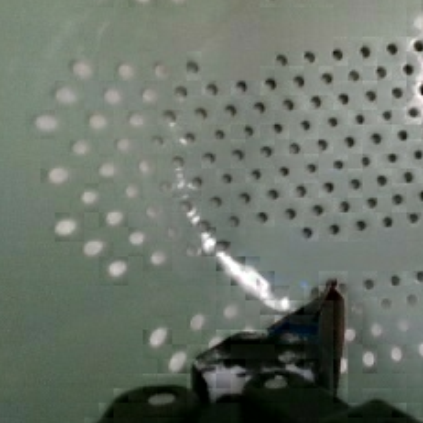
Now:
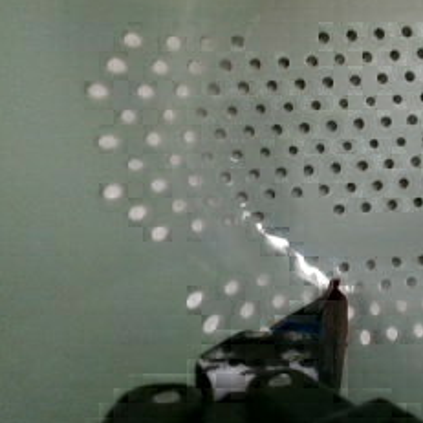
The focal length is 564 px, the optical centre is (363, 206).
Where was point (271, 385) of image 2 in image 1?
on the gripper
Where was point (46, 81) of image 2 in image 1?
out of view
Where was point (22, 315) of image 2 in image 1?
out of view
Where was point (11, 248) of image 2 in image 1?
out of view
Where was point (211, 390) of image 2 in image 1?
on the gripper
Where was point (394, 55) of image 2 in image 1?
out of view
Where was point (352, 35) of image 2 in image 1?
out of view
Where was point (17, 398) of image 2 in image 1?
out of view
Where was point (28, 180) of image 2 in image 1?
out of view
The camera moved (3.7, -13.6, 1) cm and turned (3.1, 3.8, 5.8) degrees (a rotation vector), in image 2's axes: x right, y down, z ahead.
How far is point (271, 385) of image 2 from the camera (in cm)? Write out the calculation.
Same point in image 1: it moves with the camera, so can't triangulate
Depth by eye ~ 10.2 cm
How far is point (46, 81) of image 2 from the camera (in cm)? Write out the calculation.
Same point in image 1: out of view, so can't triangulate
Depth by eye ~ 17.5 cm
